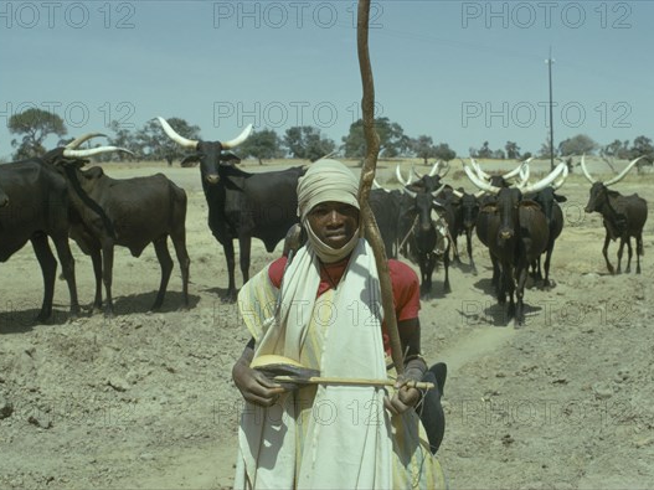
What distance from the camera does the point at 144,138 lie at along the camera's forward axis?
49983mm

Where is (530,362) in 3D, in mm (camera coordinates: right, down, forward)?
(2372, 1374, 9696)

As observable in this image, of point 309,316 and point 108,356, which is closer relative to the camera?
point 309,316

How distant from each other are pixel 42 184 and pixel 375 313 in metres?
7.33

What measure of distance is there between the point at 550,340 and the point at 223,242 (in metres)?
4.57

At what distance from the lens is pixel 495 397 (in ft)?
27.9

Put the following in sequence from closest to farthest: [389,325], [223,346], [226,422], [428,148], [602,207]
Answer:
[389,325]
[226,422]
[223,346]
[602,207]
[428,148]

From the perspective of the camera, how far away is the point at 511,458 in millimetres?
6677

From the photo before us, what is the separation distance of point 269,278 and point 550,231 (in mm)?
11331

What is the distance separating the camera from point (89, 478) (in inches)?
253

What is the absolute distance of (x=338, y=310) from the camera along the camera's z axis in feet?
10.2

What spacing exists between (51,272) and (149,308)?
4.96 ft

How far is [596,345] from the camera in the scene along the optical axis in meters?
10.0

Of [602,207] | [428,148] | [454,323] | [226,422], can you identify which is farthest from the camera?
[428,148]

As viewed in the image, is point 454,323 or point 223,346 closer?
point 223,346

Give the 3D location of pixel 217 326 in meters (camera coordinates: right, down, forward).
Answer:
(-1.28, 0.96, 9.78)

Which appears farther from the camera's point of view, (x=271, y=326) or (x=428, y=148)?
(x=428, y=148)

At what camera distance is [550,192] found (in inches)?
545

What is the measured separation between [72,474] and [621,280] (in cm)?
1080

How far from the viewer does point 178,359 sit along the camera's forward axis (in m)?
8.91

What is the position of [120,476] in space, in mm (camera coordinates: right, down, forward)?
(-1597, 1799, 6481)

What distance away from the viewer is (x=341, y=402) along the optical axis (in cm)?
309

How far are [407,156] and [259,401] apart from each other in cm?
6271
